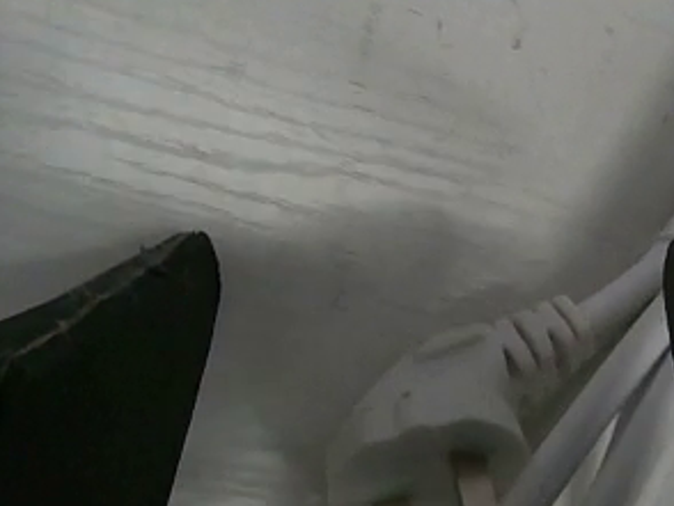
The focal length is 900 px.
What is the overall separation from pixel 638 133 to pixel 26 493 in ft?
0.475

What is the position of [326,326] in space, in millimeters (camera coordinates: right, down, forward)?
(-1, 13, 170)

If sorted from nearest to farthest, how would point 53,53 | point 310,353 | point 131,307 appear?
point 131,307
point 53,53
point 310,353

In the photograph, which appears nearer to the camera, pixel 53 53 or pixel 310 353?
pixel 53 53

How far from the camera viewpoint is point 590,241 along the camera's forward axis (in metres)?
0.190

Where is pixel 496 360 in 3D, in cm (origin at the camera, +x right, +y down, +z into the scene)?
(2.8, 1.9, 15.8)

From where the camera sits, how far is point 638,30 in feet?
0.622

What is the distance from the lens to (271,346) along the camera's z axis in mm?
166

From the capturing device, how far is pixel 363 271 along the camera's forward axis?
0.171 metres

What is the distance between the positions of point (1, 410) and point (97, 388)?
22mm

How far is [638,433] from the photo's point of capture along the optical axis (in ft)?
0.515

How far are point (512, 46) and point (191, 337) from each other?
3.36 inches

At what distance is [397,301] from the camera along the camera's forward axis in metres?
0.174

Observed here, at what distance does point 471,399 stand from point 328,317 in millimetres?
34

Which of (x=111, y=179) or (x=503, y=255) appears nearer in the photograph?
(x=111, y=179)

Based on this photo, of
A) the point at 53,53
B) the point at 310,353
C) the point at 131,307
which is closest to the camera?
the point at 131,307

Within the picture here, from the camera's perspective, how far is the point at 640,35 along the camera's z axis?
19.0 centimetres

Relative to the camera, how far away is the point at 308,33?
6.37 inches

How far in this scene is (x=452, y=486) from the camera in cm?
14.8

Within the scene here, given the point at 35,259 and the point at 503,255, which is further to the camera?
the point at 503,255

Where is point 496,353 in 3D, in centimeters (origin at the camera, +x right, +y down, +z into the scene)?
(2.8, 1.8, 16.0)

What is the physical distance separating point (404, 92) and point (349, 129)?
0.52 inches

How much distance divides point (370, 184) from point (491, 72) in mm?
35
